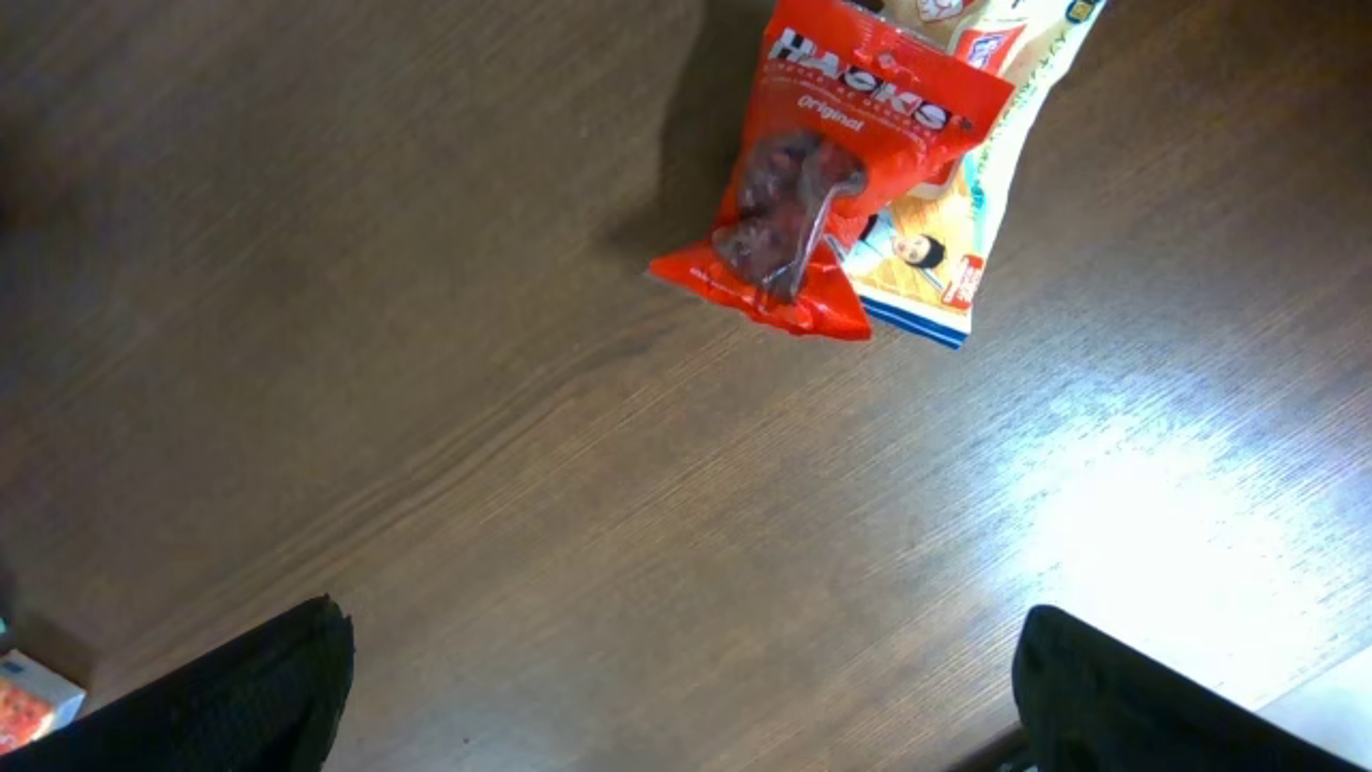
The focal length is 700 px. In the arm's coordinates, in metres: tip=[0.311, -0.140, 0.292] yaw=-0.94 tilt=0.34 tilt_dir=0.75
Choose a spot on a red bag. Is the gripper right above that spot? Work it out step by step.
Red bag: at (869, 108)
Going straight down, the gripper lands at: (704, 398)
Gap right in the picture ≈ 0.072 m
Gap up in the picture ≈ 0.138 m
Picture right, in the arm's axes = (cos(yaw), sin(yaw)) = (cos(-0.94), sin(-0.94)) = (0.590, -0.808)
Picture up, in the arm's axes = (-sin(yaw), cos(yaw)) = (0.808, 0.590)
Move = gap right × picture right + gap up × picture up = 0.072 × (0.590, -0.808) + 0.138 × (0.808, 0.590) = (0.154, 0.023) m
Goal = tip + move = (0.311, -0.140) + (0.154, 0.023) = (0.465, -0.117) m
Length of the move = √(0.154² + 0.023²) = 0.156 m
Lined up (within 0.02 m)? 0.156 ≥ 0.02, so no
